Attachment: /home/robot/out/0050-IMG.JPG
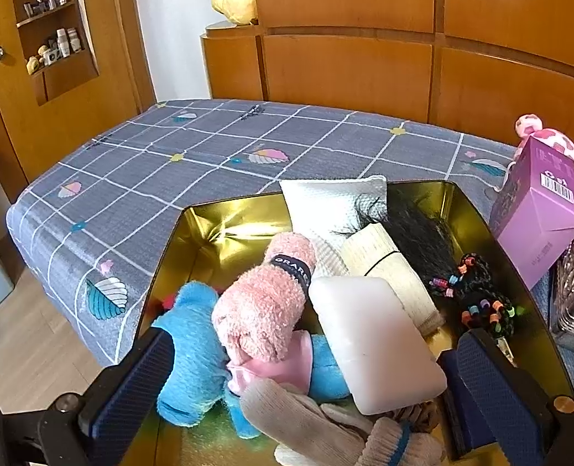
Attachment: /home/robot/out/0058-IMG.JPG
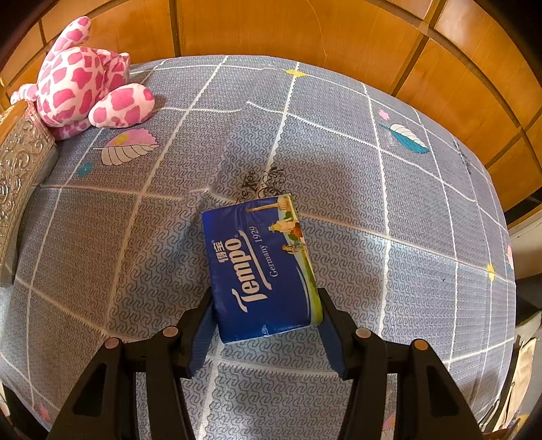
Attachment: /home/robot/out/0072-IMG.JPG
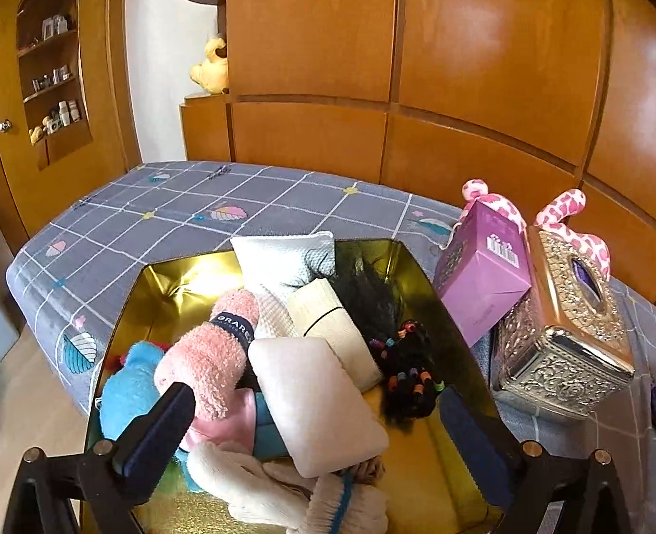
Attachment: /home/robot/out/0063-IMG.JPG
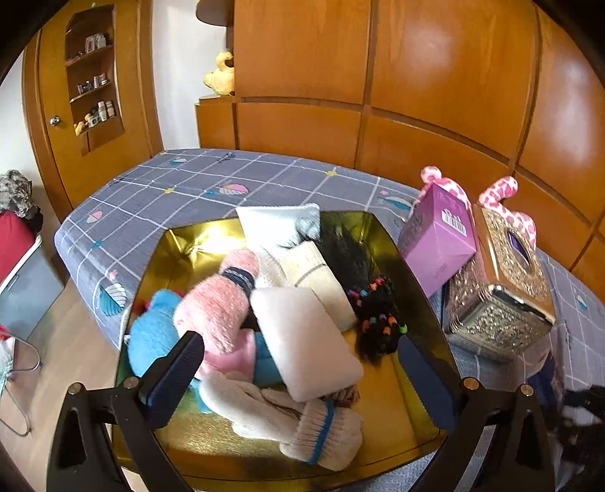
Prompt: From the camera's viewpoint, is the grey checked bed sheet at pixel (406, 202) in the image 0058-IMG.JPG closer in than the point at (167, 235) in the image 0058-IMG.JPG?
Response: No.

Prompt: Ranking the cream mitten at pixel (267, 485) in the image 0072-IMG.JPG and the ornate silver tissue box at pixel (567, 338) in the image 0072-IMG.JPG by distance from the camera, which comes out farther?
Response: It would be the ornate silver tissue box.

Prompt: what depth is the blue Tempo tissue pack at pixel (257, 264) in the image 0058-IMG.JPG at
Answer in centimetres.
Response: Depth: 10.1 cm.

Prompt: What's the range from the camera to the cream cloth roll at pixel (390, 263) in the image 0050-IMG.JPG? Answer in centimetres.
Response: Maybe 25.1 cm.

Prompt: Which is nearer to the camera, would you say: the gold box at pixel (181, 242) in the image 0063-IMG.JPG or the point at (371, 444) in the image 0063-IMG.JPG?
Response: The point at (371, 444) in the image 0063-IMG.JPG is the nearer one.

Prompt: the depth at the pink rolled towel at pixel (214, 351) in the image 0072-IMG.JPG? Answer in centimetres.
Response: The depth is 16.2 cm.

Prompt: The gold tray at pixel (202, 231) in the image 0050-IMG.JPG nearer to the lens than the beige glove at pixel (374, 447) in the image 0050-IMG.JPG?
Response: No.

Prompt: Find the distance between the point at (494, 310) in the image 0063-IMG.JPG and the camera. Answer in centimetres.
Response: That's 15.4 cm.

